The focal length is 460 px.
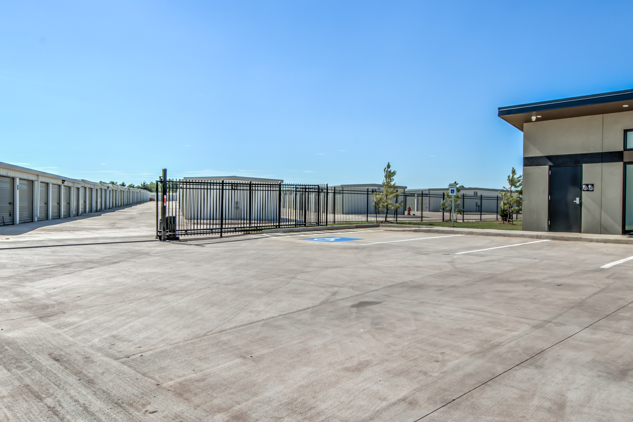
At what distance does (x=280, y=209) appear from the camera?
1006 inches

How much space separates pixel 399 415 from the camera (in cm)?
332

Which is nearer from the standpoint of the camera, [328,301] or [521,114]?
[328,301]

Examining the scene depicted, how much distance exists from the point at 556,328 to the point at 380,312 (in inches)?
82.7

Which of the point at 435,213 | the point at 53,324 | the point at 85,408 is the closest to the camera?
the point at 85,408

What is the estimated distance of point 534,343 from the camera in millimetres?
4912

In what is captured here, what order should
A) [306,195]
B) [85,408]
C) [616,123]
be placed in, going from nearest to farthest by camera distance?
1. [85,408]
2. [616,123]
3. [306,195]

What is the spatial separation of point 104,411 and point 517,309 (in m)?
5.27

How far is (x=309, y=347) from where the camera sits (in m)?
4.80

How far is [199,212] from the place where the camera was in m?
30.0

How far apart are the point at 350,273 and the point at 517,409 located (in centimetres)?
614

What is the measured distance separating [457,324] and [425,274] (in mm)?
3710

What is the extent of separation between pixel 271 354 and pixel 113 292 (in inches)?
159

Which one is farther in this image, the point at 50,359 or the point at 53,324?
the point at 53,324

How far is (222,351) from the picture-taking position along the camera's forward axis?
4673 millimetres

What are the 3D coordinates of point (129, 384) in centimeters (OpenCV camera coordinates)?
(-158, 146, 388)

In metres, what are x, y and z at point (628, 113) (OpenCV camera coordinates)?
(12.02, -3.77, 17.79)

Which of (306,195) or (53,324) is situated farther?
(306,195)

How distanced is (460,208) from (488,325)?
3287 cm

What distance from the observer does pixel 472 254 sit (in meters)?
12.7

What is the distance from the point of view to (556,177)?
64.5 feet

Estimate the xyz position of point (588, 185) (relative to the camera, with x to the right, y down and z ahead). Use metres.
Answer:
(11.00, -1.02, 18.66)

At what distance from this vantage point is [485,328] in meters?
5.44
